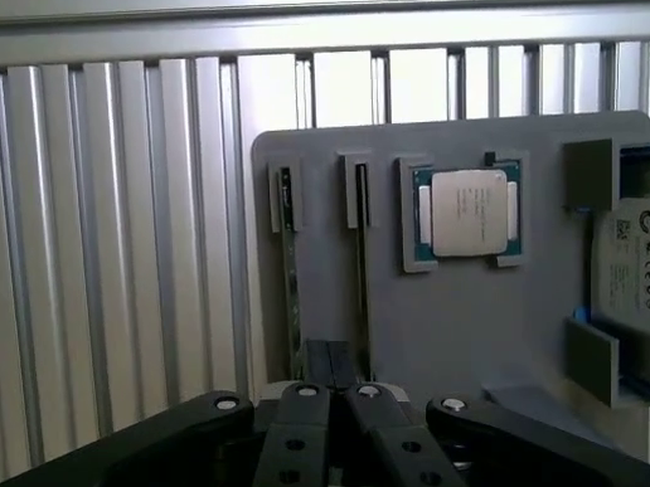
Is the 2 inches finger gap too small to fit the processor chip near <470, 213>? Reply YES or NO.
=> NO
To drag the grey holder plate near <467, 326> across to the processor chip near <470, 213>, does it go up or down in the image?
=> up
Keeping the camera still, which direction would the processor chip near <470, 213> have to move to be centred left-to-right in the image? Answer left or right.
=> left
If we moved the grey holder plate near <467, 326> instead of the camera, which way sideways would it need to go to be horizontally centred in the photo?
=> left
